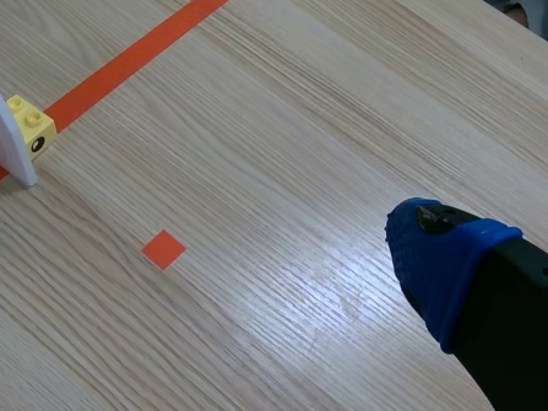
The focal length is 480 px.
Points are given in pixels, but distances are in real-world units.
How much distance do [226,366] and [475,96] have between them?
12.44 inches

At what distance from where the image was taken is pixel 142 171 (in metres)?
0.322

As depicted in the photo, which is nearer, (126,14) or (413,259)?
(413,259)

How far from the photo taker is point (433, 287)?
0.100 m

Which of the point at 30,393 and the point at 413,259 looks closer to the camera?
the point at 413,259

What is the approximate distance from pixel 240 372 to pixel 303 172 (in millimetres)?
147

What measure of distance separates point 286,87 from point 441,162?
0.137 meters

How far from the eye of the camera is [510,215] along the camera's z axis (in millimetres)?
384

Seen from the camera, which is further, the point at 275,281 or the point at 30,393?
the point at 275,281

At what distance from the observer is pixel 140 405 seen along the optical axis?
262mm

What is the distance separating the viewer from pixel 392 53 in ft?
1.409

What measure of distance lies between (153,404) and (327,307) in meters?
0.123

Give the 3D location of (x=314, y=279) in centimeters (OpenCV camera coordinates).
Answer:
(2.6, 4.9, 32.1)

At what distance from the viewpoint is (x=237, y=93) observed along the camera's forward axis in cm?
37.0

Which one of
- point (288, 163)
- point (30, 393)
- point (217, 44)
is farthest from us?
point (217, 44)

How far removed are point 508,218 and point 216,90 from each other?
24.5cm

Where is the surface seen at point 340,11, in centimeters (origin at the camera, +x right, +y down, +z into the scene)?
(5.9, -17.5, 43.6)

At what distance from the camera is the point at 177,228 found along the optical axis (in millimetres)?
311

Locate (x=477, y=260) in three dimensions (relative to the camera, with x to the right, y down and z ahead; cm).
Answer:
(3.6, 1.0, 8.8)

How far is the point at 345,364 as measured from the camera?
30.2 centimetres

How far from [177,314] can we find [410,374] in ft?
0.498

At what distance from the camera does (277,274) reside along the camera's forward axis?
31.6 cm

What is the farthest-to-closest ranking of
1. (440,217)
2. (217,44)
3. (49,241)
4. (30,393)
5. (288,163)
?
(217,44) > (288,163) > (49,241) > (30,393) > (440,217)
